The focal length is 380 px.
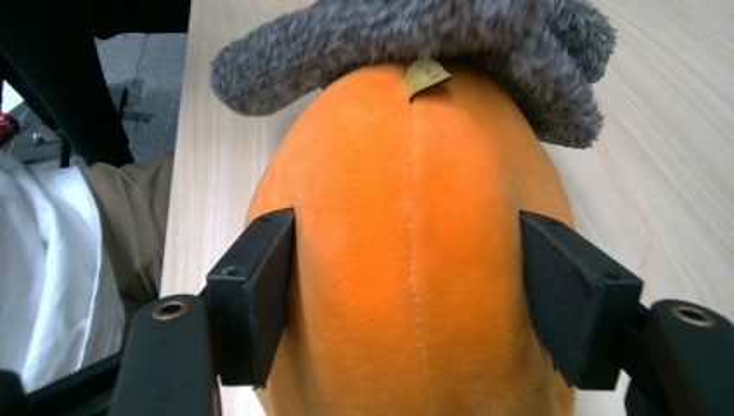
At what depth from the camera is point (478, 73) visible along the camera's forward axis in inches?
3.88

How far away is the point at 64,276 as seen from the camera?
0.258 meters

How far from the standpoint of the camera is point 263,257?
0.241 feet

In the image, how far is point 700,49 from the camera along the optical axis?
0.948ft

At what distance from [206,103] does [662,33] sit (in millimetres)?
362

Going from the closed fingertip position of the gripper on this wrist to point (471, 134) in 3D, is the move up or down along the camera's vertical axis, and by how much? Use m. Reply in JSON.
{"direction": "up", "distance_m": 0.024}

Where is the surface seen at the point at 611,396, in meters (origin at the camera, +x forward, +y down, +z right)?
(0.154, 0.077, 0.101)

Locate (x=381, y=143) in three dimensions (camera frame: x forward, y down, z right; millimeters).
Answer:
(87, -15, 3)

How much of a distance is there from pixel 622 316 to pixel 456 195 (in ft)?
0.122

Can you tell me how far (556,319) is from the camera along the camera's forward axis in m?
0.075

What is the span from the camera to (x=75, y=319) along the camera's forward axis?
0.252 metres

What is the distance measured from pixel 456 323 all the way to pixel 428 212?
23 mm

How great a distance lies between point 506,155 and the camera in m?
0.092

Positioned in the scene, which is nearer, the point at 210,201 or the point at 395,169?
the point at 395,169

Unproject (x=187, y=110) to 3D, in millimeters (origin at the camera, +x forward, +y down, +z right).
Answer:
(266, -69, -127)

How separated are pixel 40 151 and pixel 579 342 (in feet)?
4.964

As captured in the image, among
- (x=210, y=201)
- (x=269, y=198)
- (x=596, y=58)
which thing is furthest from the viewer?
(x=210, y=201)

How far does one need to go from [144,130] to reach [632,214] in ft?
4.459

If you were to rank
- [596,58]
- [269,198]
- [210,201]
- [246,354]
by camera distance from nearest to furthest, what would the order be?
[246,354], [269,198], [596,58], [210,201]

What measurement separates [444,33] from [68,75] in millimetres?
451

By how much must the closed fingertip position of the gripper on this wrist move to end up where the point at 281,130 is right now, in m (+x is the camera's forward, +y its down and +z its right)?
(0.139, -0.058, -0.066)

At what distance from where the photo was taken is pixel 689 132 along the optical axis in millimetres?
240

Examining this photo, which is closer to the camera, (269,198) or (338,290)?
(338,290)

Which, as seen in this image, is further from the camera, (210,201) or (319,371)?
(210,201)

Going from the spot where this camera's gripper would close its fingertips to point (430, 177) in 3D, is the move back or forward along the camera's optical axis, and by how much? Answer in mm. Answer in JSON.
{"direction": "back", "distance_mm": 29}

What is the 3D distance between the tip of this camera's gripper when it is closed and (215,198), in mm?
147

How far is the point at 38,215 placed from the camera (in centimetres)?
27.6
